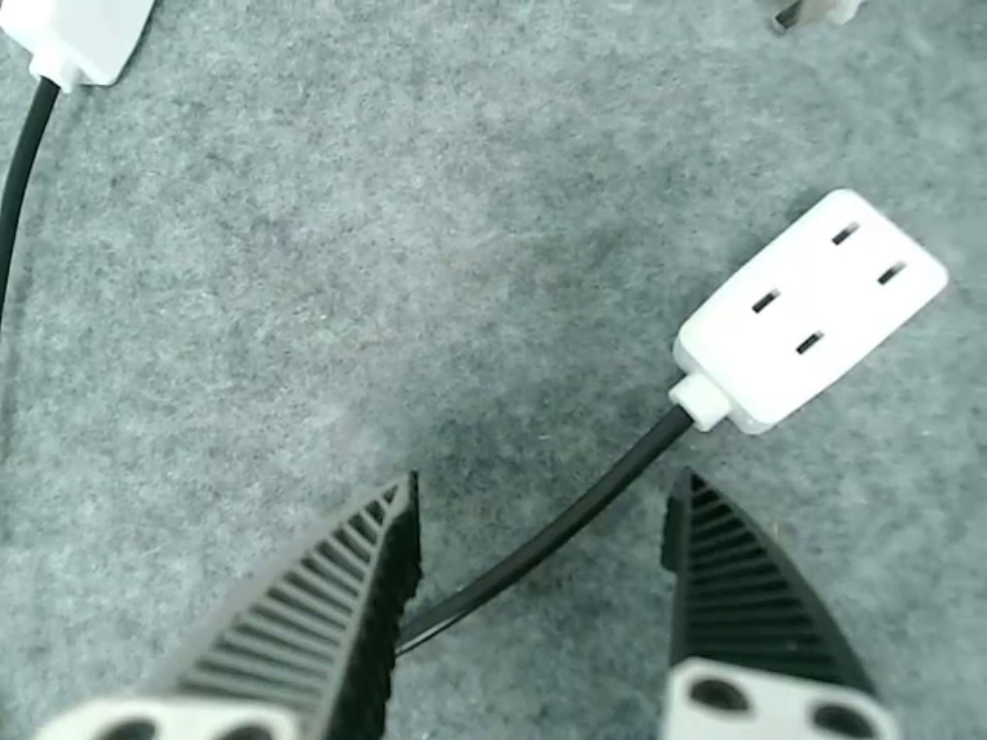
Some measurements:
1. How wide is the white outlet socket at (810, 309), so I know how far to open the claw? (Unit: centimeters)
3.0
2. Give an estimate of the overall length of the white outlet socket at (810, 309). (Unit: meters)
0.049
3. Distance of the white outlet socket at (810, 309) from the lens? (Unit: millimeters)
144
